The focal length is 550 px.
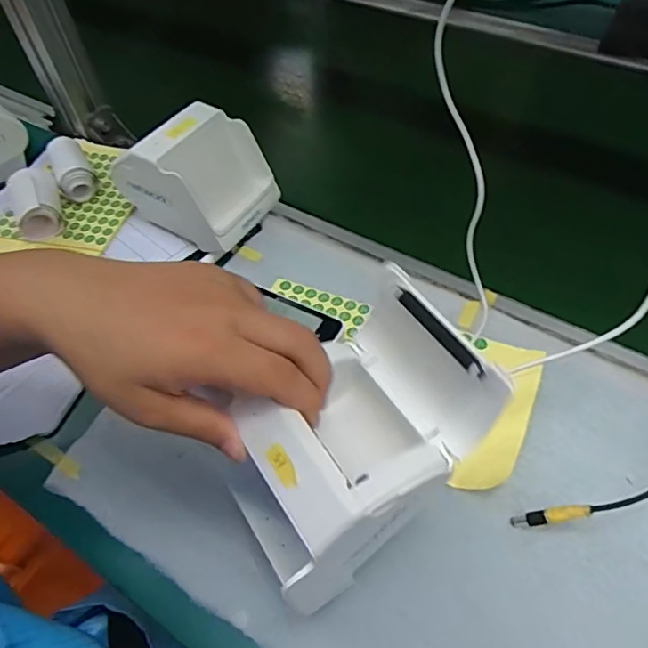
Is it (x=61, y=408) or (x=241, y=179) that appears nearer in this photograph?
(x=61, y=408)

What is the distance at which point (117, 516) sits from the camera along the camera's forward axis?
14.61 inches

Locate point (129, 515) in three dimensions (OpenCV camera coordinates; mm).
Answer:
(-130, 129, 371)

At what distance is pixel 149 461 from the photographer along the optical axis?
394mm

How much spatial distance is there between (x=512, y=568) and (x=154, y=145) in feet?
1.32

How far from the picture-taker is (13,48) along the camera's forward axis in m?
0.78

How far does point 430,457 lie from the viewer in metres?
0.25

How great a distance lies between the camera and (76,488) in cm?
38.2

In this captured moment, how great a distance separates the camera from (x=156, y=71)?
0.87 metres

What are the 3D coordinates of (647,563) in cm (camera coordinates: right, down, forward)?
(19.4, 14.4, 33.3)

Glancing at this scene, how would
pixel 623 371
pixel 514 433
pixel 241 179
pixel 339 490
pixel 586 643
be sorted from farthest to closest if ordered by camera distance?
1. pixel 241 179
2. pixel 623 371
3. pixel 514 433
4. pixel 586 643
5. pixel 339 490

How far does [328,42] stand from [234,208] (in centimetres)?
45.3

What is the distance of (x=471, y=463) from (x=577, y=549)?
79 mm

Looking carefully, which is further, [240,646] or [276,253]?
[276,253]

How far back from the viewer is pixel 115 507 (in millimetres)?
375

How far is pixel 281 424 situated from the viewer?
259 mm

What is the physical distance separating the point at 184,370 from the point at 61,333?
0.180 ft

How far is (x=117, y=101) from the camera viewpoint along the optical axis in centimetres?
89.5

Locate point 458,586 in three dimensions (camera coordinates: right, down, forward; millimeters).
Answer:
(80, 156, 329)

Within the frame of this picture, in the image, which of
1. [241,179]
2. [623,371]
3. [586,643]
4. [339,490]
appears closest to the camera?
[339,490]

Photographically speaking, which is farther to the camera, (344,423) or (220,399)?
(344,423)

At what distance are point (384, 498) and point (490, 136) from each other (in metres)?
0.47

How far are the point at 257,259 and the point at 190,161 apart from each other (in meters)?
0.10
